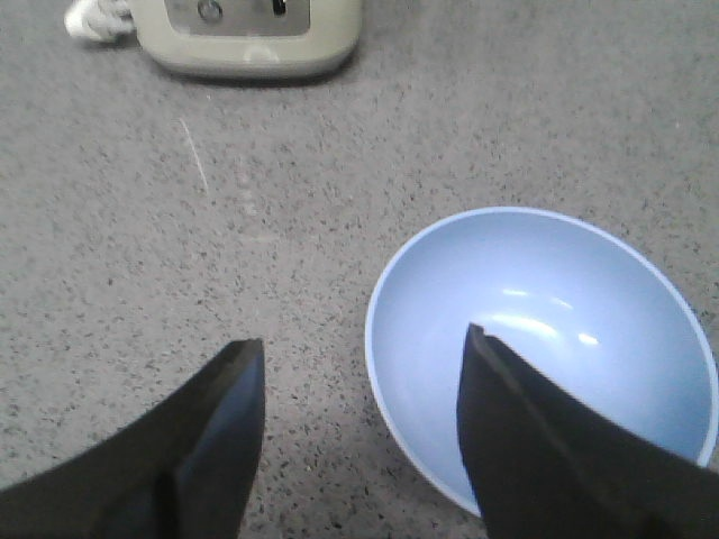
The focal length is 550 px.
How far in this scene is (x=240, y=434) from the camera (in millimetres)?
96

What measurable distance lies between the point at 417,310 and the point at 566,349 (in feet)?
0.250

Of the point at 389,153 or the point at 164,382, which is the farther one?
the point at 389,153

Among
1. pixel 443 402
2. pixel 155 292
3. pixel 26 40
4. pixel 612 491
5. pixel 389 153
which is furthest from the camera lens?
pixel 26 40

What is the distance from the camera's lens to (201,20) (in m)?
0.328

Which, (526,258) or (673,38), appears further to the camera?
(673,38)

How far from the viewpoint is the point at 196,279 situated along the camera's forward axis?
0.289 meters

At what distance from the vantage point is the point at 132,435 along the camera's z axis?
3.05 inches

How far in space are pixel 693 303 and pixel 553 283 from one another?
0.084 metres

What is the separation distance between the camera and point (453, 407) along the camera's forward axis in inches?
9.92

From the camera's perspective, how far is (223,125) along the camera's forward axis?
354 millimetres

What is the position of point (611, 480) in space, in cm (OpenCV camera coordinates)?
(3.0, 2.8, 6.7)

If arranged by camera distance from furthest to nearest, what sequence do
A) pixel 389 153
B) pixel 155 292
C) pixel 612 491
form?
pixel 389 153 → pixel 155 292 → pixel 612 491

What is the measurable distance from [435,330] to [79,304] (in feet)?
0.584

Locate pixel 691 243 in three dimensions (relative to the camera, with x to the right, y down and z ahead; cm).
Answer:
(18.6, -0.1, 31.3)

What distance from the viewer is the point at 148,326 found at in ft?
0.894

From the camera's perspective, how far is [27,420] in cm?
24.5

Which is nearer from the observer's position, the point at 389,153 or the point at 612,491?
the point at 612,491

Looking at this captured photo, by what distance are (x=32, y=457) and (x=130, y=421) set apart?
41mm

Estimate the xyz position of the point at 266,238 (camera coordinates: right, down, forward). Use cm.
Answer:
(-5.2, -0.3, 30.4)

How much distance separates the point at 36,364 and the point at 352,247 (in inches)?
6.40

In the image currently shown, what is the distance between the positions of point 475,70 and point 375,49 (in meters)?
0.074

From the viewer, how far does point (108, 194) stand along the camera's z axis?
318 millimetres
